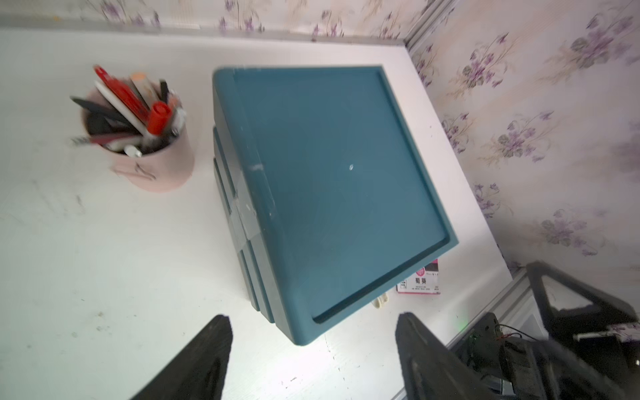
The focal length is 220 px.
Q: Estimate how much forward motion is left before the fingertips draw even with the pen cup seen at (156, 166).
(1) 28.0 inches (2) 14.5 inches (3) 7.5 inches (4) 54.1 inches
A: 3
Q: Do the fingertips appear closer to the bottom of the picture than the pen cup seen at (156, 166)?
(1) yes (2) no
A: 1
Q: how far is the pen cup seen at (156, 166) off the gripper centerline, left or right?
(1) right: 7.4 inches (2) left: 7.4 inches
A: 2
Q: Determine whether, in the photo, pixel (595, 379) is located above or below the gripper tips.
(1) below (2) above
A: 1
